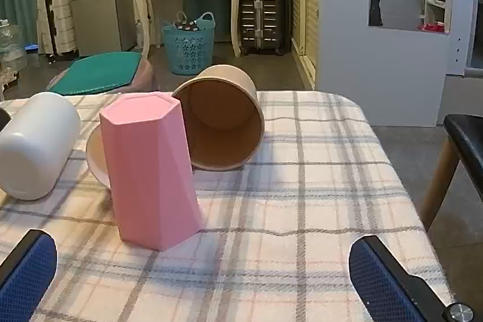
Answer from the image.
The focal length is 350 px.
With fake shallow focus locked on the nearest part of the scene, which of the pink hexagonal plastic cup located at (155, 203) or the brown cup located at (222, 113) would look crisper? The pink hexagonal plastic cup
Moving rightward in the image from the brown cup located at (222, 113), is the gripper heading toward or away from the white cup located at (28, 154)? Away from
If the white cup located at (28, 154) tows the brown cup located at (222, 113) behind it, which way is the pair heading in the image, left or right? Left
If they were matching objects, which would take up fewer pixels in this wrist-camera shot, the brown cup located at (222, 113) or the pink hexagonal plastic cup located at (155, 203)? The brown cup
